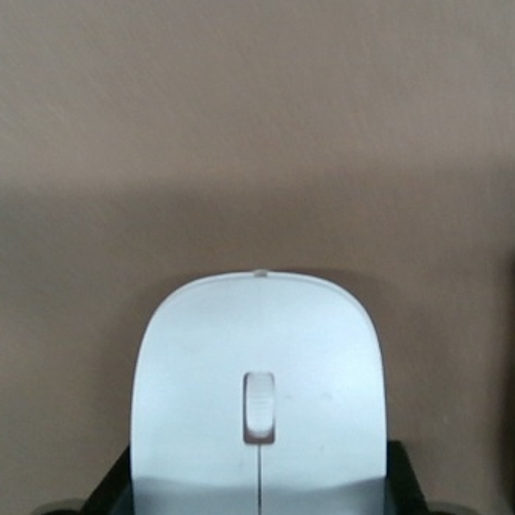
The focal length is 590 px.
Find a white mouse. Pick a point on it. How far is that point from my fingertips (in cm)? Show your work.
Where the fingertips would meet: pixel (265, 490), depth ≈ 16.4 cm
White mouse: pixel (259, 404), depth ≈ 13.5 cm
Forward = object depth - fingertip depth = 13.5 - 16.4 = -2.9 cm
Right of the fingertips ≈ 0.0 cm
Down from the fingertips ≈ -3.1 cm
Total distance = √(forward² + right² + down²) = √((-2.9)² + 0.0² + (-3.1)²) = 4.2 cm
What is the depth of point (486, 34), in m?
0.138
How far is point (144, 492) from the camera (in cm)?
13.5
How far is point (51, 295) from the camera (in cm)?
15.0
